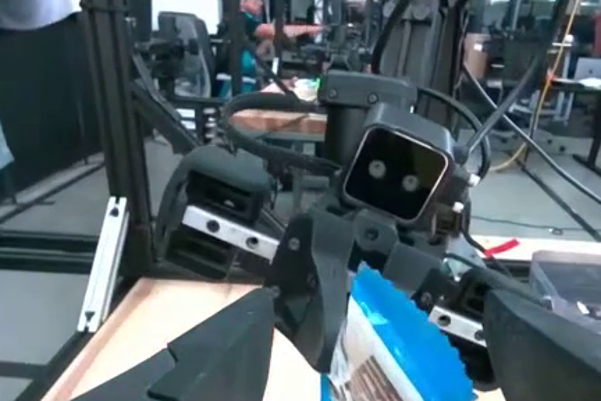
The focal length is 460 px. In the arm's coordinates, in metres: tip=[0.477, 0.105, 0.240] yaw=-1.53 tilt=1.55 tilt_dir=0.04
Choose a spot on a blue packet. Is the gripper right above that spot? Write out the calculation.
Blue packet: at (386, 368)
Going straight down, the gripper lands at: (388, 350)
Gap right in the image ≈ -0.001 m
Gap up in the image ≈ -0.006 m
Image right, in the arm's axes = (cos(yaw), sin(yaw)) = (cos(-1.53), sin(-1.53)) = (0.041, -0.999)
Image up, in the arm's axes = (-sin(yaw), cos(yaw)) = (0.999, 0.041)
Move = gap right × image right + gap up × image up = -0.001 × (0.041, -0.999) + (-0.006) × (0.999, 0.041) = (-0.006, 0.001) m
Goal = tip + move = (0.477, 0.105) + (-0.006, 0.001) = (0.471, 0.106) m
Length of the move = √((-0.006)² + 0.001²) = 0.006 m
Lined up (within 0.02 m)? 0.006 < 0.02, so yes
